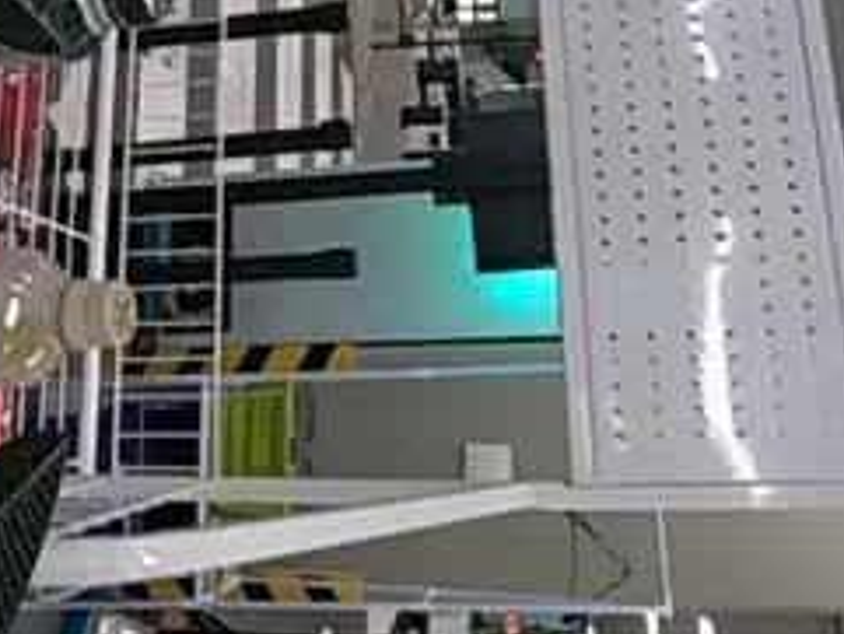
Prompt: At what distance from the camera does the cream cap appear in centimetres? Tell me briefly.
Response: Somewhere near 32.9 cm.

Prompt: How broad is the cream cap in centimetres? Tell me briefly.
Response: 3.4 cm, roughly.

